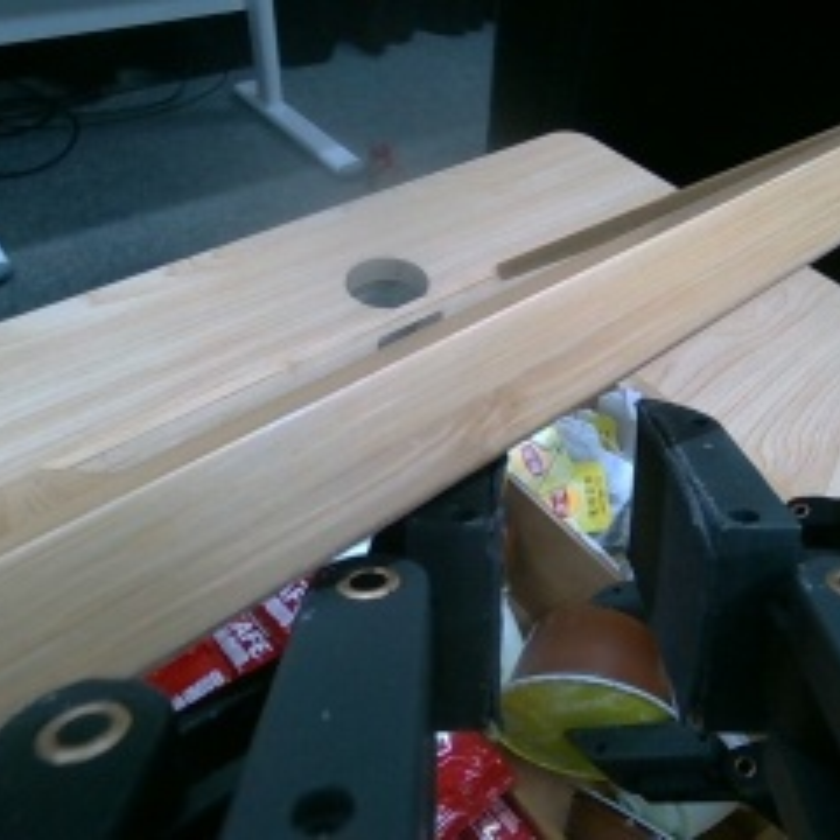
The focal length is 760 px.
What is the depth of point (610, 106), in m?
1.296
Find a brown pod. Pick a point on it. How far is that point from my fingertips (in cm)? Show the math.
Where the fingertips would meet: pixel (558, 471), depth ≈ 11.4 cm
Brown pod: pixel (589, 680), depth ≈ 18.5 cm
Forward = object depth - fingertip depth = 18.5 - 11.4 = 7.1 cm
Right of the fingertips ≈ 1.4 cm
Down from the fingertips ≈ 5.6 cm
Total distance = sqrt(forward^2 + right^2 + down^2) = sqrt(7.1^2 + 1.4^2 + 5.6^2) = 9.2 cm
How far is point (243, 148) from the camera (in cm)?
174.6
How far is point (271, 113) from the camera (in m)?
1.803
